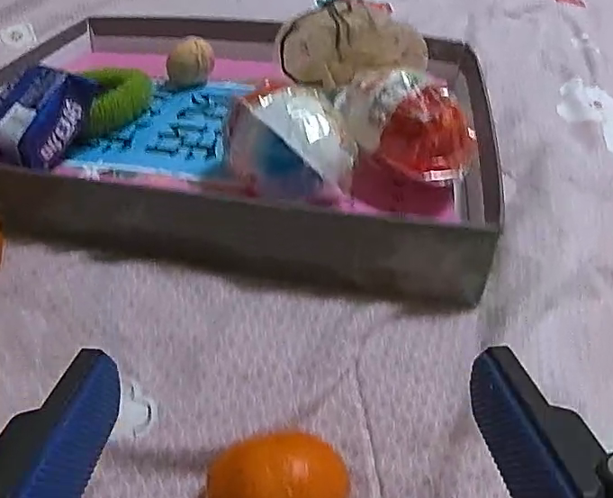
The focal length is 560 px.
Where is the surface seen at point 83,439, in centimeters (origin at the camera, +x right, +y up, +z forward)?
(-4.3, -3.8, 9.7)

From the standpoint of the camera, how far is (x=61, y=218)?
227 millimetres

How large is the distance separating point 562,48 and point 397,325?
380 mm

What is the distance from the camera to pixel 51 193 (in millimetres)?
219

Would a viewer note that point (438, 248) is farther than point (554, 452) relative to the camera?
Yes

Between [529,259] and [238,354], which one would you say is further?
[529,259]

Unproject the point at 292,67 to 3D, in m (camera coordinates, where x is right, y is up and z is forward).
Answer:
(-0.008, 0.103, 0.304)

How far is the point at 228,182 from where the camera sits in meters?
0.265

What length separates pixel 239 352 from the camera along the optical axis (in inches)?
7.68

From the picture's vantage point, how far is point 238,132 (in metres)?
0.229

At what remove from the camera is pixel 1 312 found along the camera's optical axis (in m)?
0.203

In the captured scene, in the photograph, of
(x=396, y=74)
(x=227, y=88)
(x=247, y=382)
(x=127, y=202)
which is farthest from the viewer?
(x=227, y=88)

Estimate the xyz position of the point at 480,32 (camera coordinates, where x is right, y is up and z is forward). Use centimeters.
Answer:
(16.1, 19.7, 46.5)

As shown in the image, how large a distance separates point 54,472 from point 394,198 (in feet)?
0.655

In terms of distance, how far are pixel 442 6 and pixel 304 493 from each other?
0.513m

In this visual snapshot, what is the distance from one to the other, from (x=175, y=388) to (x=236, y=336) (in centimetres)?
3.0

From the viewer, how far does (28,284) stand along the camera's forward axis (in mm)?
214

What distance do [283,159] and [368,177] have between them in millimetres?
61

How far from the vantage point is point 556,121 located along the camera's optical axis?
338 mm

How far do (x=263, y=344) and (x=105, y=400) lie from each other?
90 millimetres

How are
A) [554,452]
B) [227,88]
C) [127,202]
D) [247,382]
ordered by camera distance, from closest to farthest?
1. [554,452]
2. [247,382]
3. [127,202]
4. [227,88]

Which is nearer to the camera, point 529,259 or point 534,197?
point 529,259

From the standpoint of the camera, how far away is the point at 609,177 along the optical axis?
0.290 meters
